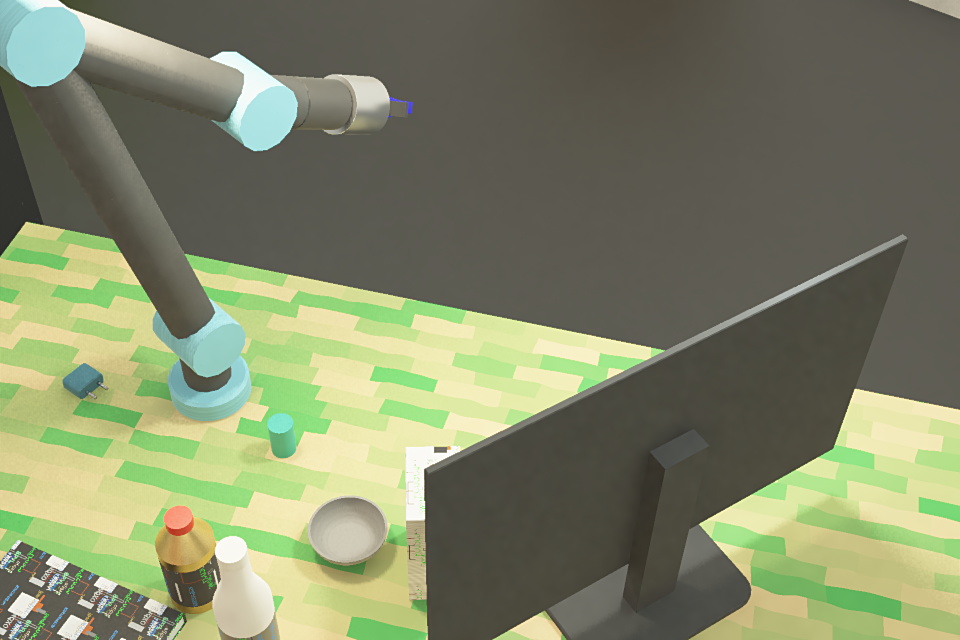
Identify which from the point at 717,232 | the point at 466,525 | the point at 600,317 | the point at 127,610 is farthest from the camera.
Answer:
the point at 717,232

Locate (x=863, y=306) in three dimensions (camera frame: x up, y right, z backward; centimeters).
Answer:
(1.4, 39.4, -131.7)

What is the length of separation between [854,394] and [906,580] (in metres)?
0.281

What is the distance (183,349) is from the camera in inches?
60.71

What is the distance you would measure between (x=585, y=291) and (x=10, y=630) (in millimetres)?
1544

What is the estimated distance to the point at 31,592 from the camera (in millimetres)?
1437

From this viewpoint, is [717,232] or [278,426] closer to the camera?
[278,426]

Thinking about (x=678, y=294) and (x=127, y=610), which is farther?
(x=678, y=294)

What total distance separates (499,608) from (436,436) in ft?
1.171

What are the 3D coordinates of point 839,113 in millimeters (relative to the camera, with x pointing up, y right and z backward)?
(505, 879, -3134)

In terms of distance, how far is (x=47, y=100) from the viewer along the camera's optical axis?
1.202 metres

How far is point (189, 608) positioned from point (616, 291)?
57.50 inches

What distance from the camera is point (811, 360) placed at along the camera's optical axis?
133.2cm

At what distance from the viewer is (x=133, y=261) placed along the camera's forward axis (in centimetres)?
141.4

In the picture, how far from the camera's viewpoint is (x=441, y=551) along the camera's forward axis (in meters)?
1.162

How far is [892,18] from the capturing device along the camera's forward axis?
11.221 feet

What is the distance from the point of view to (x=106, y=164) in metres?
1.288
